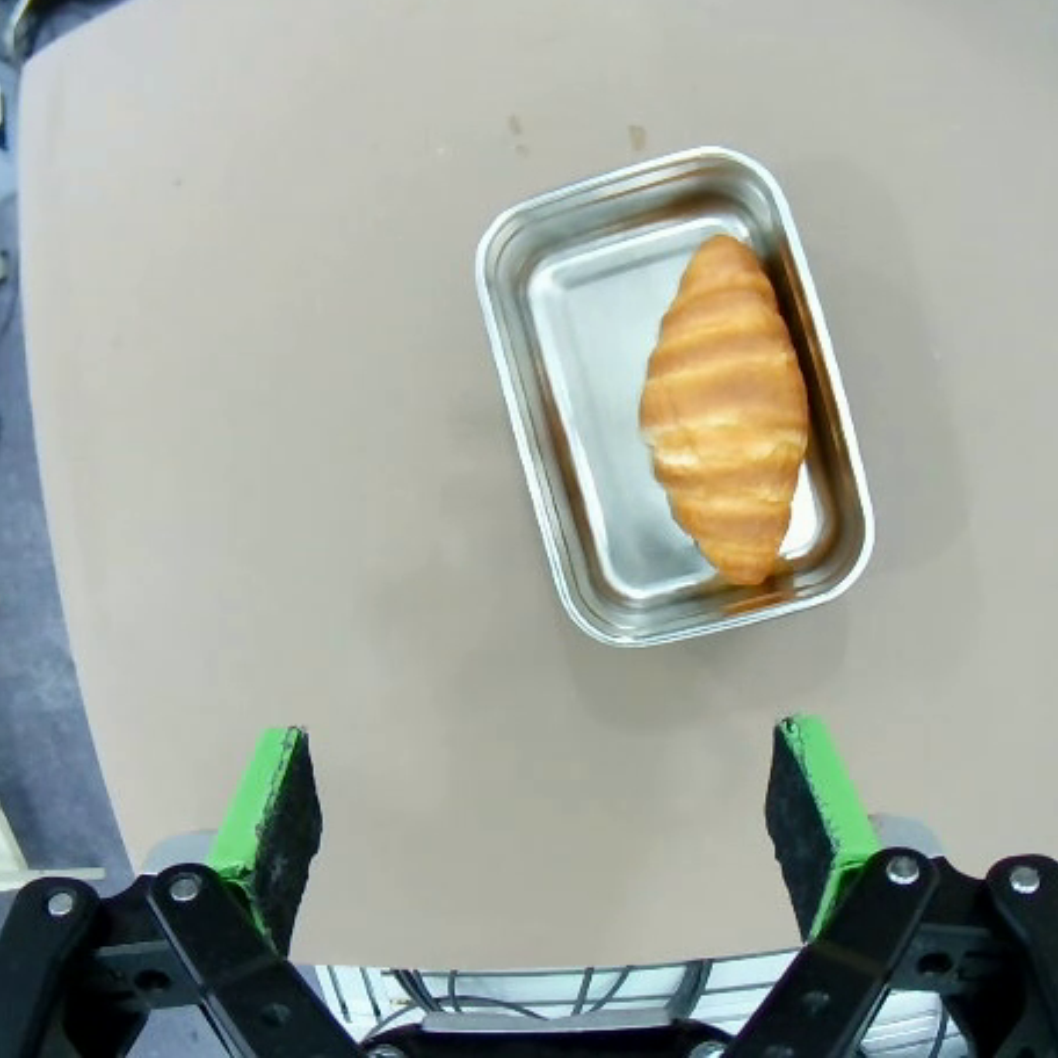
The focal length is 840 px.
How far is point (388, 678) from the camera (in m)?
0.41
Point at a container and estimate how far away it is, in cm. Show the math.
Pixel: (578, 267)
Endpoints: (615, 172), (735, 625)
Apparent size = sqrt((735 - 615)**2 + (625 - 172)**2) = 469 px
Physical size ~ 19.0 cm
Depth = focal length * physical size / apparent size = 840 * 19.0 / 469 = 34.0 cm
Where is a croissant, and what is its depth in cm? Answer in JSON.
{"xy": [725, 407], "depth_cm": 32.2}
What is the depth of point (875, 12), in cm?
33.2
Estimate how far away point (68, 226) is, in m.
0.44
